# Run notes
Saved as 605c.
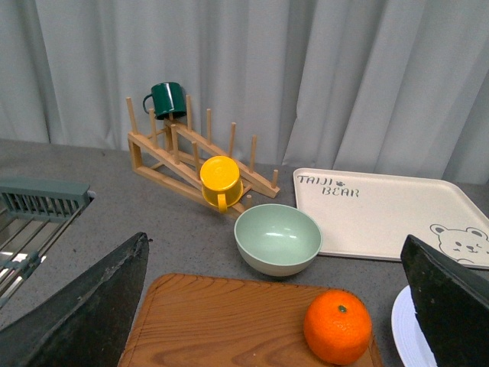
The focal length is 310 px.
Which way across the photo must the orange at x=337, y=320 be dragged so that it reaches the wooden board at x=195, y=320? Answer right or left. Left.
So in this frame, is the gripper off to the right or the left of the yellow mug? Right.
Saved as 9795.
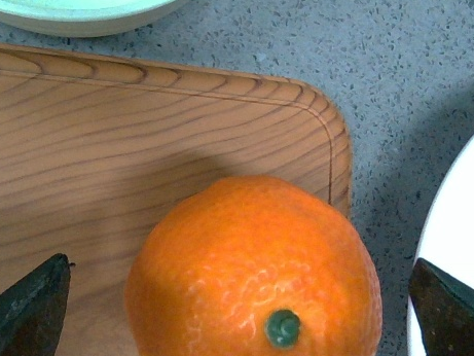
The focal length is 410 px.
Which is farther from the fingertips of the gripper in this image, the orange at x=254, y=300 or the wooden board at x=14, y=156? The wooden board.
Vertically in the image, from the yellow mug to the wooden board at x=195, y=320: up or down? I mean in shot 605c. Down.
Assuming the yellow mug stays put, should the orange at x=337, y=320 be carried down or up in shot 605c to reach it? Up.
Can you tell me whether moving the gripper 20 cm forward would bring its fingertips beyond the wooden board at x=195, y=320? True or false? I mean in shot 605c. True.
